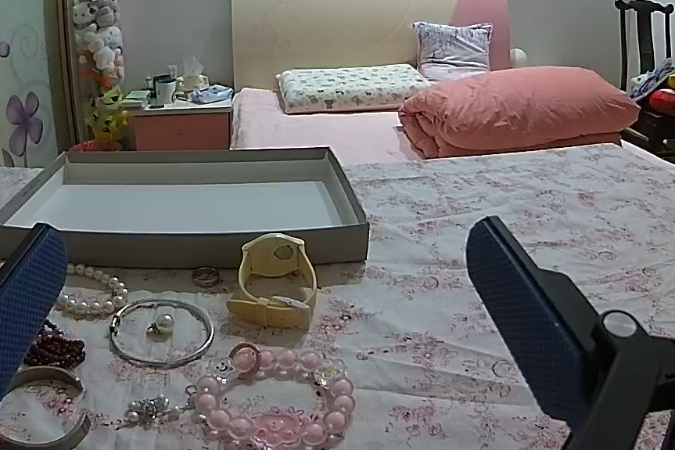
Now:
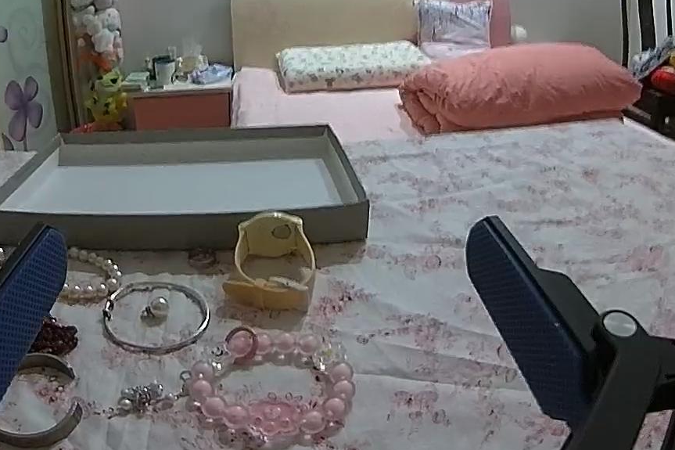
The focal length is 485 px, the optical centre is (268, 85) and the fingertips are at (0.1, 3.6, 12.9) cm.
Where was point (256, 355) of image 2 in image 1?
[259, 371]
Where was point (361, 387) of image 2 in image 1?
[361, 402]
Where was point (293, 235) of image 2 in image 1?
[295, 256]
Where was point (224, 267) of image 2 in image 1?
[228, 286]
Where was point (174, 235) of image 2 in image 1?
[178, 254]
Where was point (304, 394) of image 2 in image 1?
[306, 408]
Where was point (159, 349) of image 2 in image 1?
[165, 364]
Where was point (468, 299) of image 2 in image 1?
[464, 318]
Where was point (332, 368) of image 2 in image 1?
[333, 383]
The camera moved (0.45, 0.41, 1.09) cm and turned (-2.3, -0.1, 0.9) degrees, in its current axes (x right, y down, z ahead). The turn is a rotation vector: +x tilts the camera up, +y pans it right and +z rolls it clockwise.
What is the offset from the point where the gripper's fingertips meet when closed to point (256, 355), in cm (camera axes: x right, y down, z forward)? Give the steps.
Same point in image 1: (259, 371)
Lens distortion: too large to triangulate
Depth ≈ 24.5 cm
Right of the camera ≈ -0.7 cm
Down from the camera ≈ 15.4 cm
Offset = (right, down, depth) - fingertips = (-0.7, 15.4, 24.5) - (0.1, 3.6, 12.9) = (-0.8, 11.8, 11.6) cm
If I closed now, would that point be between the fingertips? no
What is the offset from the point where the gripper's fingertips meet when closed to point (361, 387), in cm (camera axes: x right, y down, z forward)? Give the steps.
Same point in image 1: (361, 402)
Lens distortion: too large to triangulate
Depth ≈ 21.5 cm
Right of the camera ≈ 4.9 cm
Down from the camera ≈ 15.9 cm
Offset = (right, down, depth) - fingertips = (4.9, 15.9, 21.5) - (0.1, 3.6, 12.9) = (4.8, 12.3, 8.6) cm
If I closed now, would that point be between the fingertips? no
